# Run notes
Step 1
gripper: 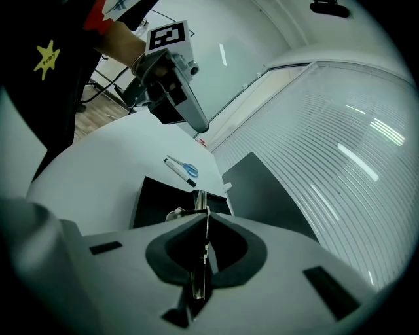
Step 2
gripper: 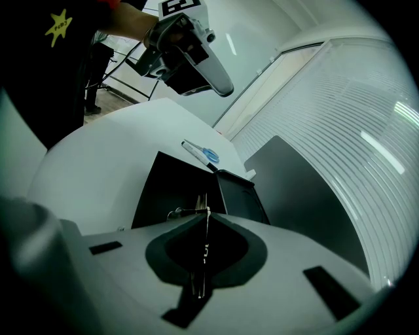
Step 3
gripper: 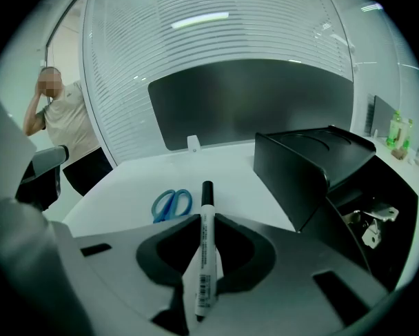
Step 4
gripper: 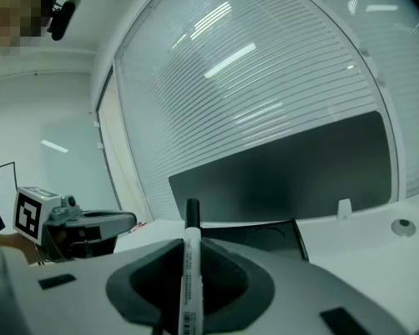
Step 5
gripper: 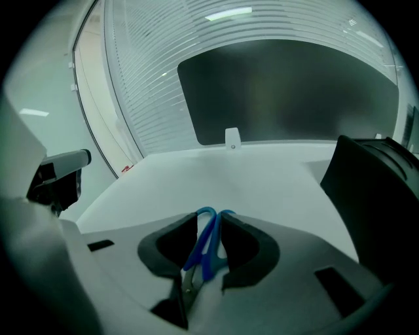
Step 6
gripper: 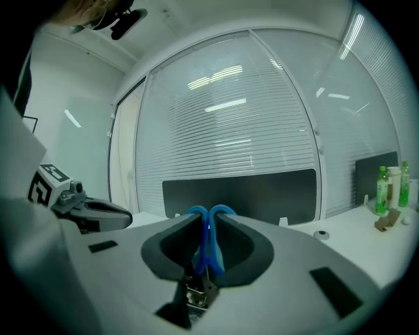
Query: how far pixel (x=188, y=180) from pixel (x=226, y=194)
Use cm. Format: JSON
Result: {"answer_cm": 20.5}
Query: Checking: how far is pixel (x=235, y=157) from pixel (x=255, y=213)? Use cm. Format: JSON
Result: {"answer_cm": 27.8}
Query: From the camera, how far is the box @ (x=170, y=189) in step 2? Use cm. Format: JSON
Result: {"answer_cm": 18.2}
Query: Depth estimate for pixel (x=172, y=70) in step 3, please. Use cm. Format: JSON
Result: {"answer_cm": 24.6}
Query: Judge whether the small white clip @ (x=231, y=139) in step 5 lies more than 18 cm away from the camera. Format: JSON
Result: {"answer": true}
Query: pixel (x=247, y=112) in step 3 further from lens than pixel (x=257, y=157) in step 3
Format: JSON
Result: {"answer": true}
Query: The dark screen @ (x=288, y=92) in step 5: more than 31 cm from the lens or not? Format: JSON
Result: {"answer": false}
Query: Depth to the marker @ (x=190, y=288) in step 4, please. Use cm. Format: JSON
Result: {"answer_cm": 6.8}
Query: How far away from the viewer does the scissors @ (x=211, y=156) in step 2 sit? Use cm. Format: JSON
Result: {"answer_cm": 38.0}
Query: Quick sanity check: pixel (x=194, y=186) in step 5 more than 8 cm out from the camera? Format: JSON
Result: {"answer": true}
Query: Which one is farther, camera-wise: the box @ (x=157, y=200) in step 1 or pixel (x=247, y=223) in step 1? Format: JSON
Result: {"answer": "box @ (x=157, y=200) in step 1"}
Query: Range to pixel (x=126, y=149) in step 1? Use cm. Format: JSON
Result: {"answer_cm": 23.2}
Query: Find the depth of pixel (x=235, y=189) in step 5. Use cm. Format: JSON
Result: {"answer_cm": 14.9}
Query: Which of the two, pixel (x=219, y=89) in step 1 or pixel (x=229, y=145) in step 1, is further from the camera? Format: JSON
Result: {"answer": "pixel (x=219, y=89) in step 1"}
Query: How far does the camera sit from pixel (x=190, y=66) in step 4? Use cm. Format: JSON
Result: {"answer_cm": 47.9}
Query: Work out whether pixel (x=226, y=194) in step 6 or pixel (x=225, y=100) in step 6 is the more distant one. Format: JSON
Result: {"answer": "pixel (x=225, y=100) in step 6"}
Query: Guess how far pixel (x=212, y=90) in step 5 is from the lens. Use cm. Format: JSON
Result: {"answer_cm": 20.1}
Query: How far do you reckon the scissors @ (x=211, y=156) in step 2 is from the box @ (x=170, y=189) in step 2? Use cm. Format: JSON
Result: {"answer_cm": 23.0}
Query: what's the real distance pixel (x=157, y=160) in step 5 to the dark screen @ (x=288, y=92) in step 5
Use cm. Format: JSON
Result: {"answer_cm": 43.5}
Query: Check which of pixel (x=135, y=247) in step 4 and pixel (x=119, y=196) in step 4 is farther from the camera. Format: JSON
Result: {"answer": "pixel (x=119, y=196) in step 4"}
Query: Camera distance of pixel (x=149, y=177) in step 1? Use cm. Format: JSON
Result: {"answer_cm": 24.8}
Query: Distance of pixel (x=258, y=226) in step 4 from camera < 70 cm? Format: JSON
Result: {"answer": true}
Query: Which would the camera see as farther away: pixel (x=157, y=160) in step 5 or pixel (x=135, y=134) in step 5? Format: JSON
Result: {"answer": "pixel (x=135, y=134) in step 5"}
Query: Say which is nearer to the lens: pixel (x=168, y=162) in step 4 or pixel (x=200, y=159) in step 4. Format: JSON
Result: {"answer": "pixel (x=200, y=159) in step 4"}
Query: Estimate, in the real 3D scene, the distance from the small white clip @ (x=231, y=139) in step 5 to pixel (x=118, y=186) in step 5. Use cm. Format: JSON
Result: {"answer_cm": 39.7}
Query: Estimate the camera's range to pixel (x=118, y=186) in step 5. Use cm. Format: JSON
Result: {"answer_cm": 26.3}
